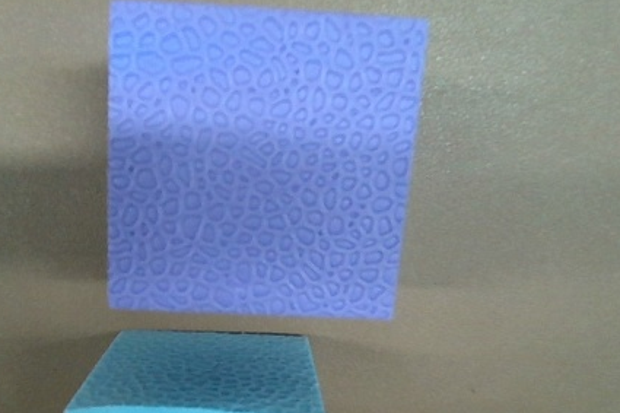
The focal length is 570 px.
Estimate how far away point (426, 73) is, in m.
0.161
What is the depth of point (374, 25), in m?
0.099
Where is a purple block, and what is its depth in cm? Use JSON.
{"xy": [261, 124], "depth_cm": 10.2}
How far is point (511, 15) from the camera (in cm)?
15.8
